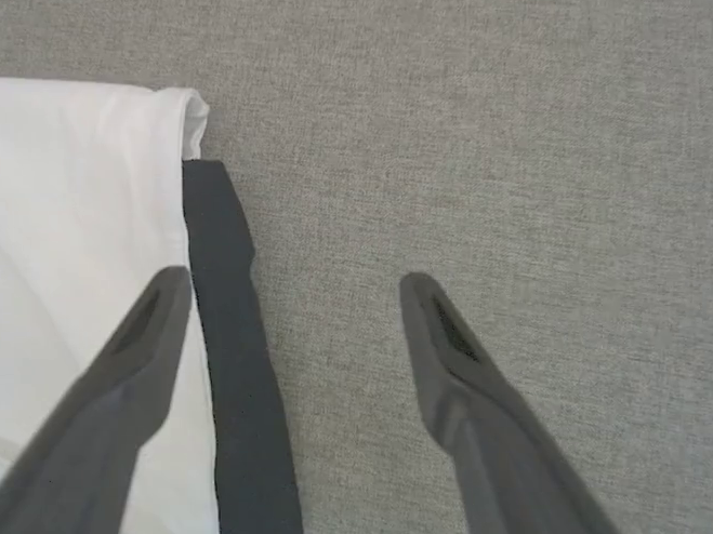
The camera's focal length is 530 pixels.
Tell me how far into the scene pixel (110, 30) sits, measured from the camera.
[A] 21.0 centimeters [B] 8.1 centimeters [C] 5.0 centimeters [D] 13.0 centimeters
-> [A]
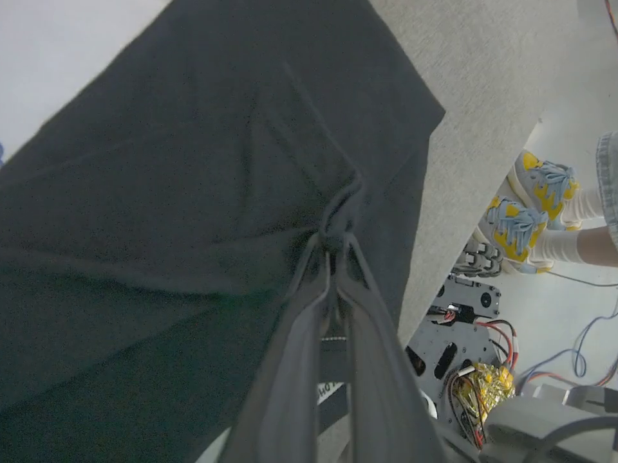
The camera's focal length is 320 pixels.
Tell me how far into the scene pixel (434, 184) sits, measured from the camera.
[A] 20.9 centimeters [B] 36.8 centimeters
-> [A]
